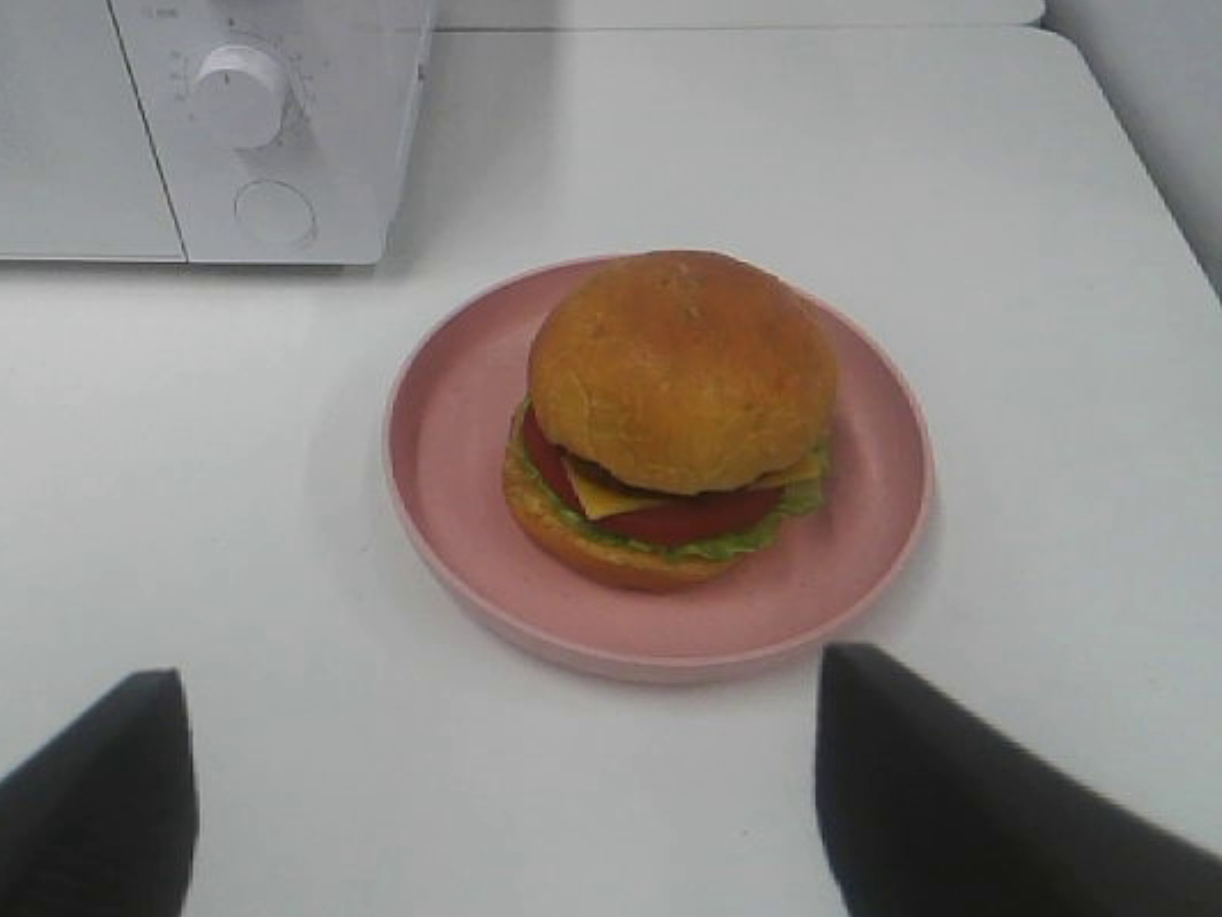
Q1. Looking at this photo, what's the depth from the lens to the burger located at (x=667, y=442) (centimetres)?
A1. 36.9

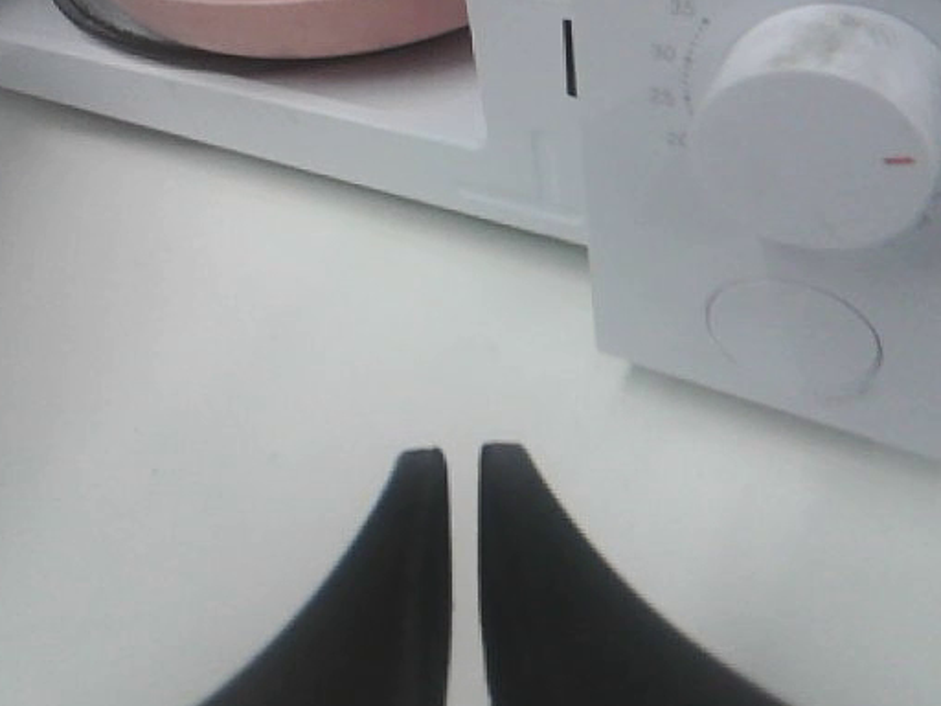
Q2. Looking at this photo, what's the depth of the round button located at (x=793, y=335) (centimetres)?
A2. 19.3

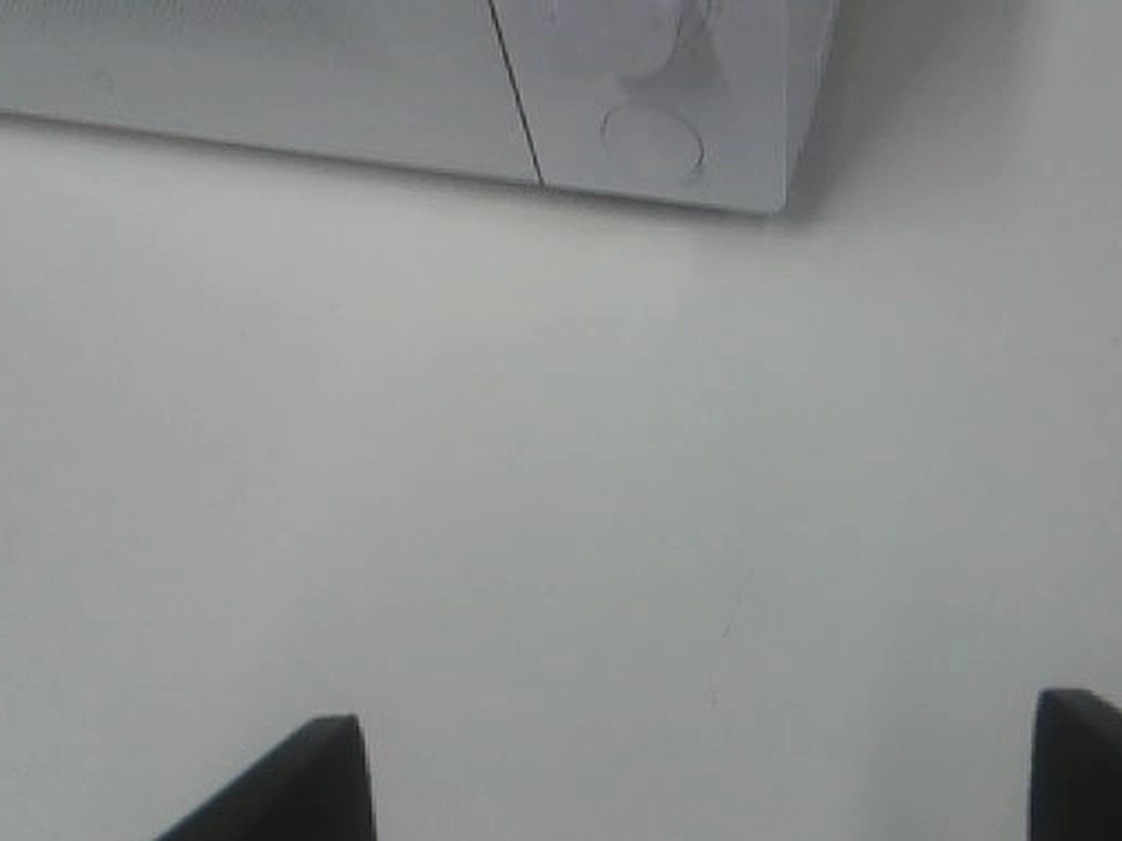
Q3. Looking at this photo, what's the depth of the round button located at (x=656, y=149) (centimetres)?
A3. 38.2

